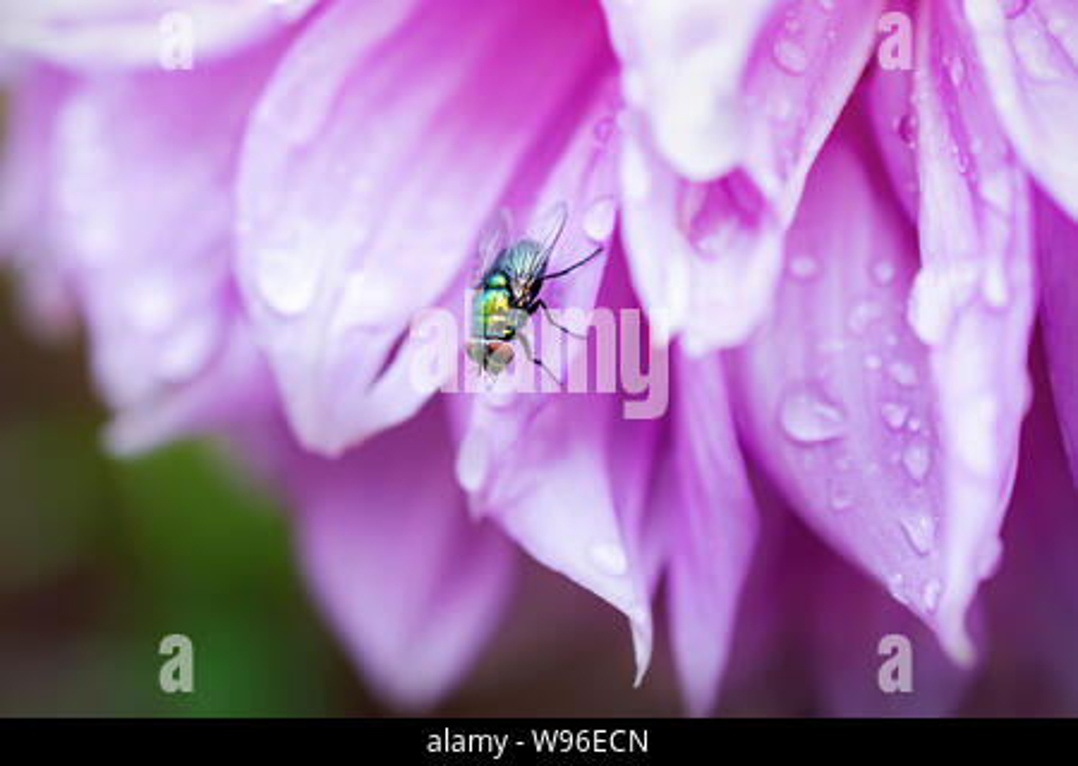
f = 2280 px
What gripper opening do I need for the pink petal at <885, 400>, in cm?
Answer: 1.5 centimeters
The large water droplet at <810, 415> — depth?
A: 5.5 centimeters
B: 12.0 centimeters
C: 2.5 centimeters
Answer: B
